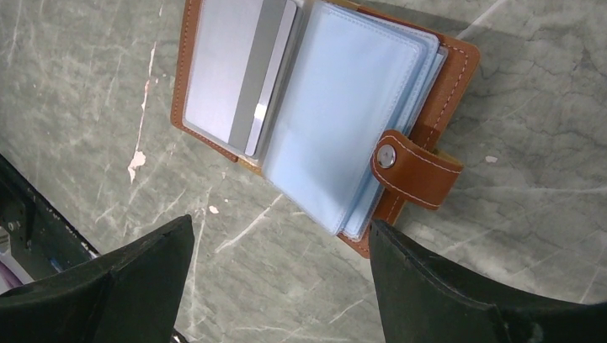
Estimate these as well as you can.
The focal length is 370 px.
[INFO] point <243, 245> distance from lens: 24 cm
[INFO] depth reading for point <216, 129>: 22 cm
[INFO] camera range gap point <192, 265> over point <594, 240>: 13 cm
[INFO] farther from viewpoint point <457, 97> vs point <33, 19>: Point <33, 19>
